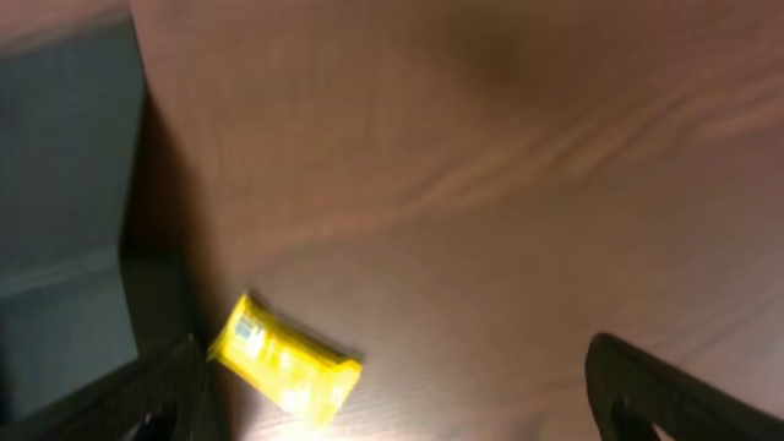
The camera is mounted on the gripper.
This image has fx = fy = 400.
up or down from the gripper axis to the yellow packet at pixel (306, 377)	Down.
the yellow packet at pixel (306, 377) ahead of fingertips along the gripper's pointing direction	167 millimeters.
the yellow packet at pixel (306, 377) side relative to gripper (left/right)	Left.
